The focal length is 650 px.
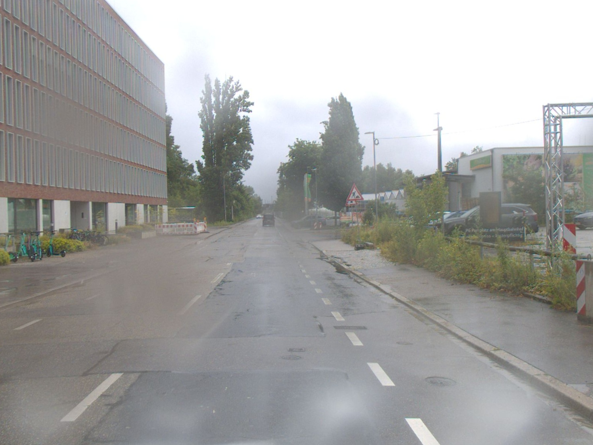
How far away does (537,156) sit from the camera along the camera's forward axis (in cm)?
7310

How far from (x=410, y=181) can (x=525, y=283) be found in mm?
10966

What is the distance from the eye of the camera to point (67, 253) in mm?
30435

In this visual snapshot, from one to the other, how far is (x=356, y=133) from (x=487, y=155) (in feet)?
51.3

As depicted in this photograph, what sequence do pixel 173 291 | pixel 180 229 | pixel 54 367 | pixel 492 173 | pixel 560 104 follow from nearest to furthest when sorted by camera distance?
1. pixel 54 367
2. pixel 560 104
3. pixel 173 291
4. pixel 180 229
5. pixel 492 173

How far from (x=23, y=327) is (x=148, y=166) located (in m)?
68.7

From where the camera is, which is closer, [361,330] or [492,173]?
[361,330]

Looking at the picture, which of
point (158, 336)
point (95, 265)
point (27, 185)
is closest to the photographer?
point (158, 336)

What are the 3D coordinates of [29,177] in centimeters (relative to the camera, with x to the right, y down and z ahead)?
(-1798, -287, 4339)

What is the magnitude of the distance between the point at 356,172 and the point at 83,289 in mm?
57424

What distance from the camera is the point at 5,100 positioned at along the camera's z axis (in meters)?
39.6

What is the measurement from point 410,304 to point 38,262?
20.4m

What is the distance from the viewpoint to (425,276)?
1728 centimetres

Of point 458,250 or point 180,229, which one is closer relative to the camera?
point 458,250

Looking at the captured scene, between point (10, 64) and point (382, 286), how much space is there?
33.9 meters

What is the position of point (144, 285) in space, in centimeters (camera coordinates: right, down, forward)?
(-399, 157, 1701)

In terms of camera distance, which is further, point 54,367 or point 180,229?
point 180,229

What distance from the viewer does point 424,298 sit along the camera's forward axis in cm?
1323

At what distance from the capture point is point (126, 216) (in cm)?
6812

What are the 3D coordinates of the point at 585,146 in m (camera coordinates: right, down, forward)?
(32.33, -8.12, 73.24)

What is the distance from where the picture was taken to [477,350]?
8.01 m

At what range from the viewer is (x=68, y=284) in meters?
18.1

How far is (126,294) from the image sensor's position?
14.7 m
